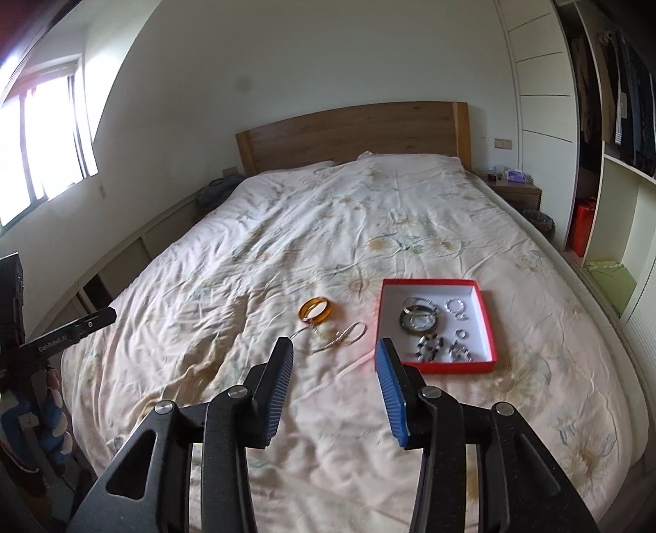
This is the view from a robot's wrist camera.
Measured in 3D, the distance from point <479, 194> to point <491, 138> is 41.1in.
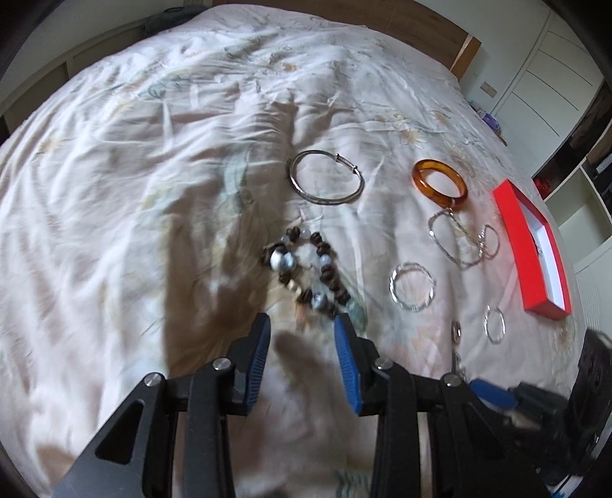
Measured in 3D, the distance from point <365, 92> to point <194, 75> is 11.5in.
